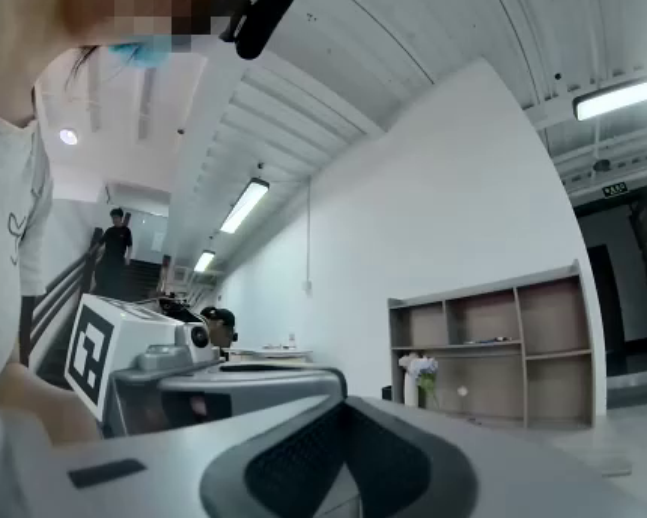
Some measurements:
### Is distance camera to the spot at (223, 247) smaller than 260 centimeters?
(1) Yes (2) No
2

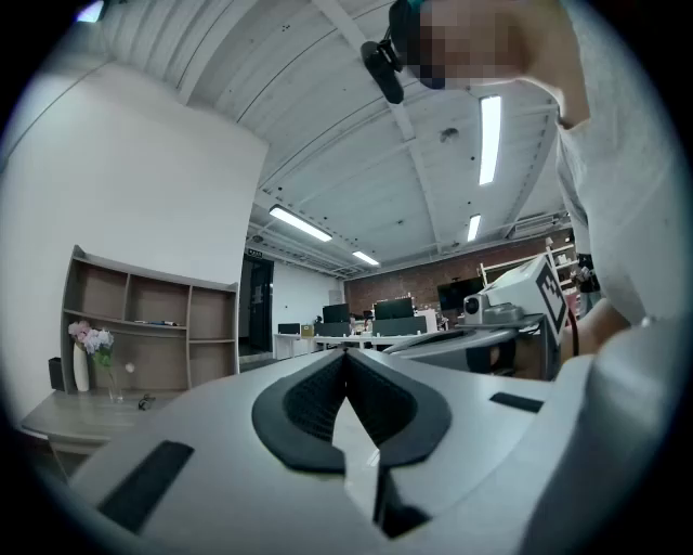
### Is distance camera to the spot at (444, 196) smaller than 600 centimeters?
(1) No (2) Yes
2

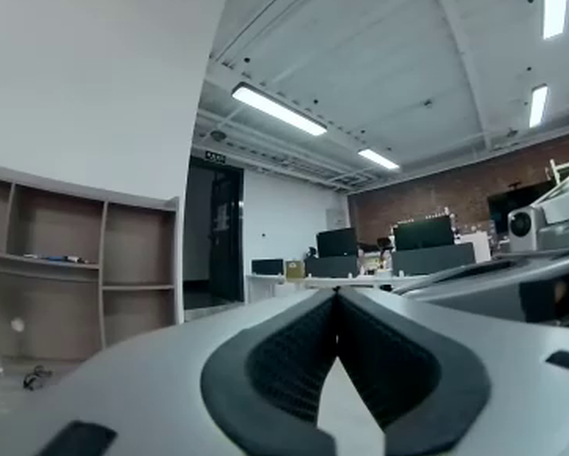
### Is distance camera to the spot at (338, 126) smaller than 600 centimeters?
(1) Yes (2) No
1

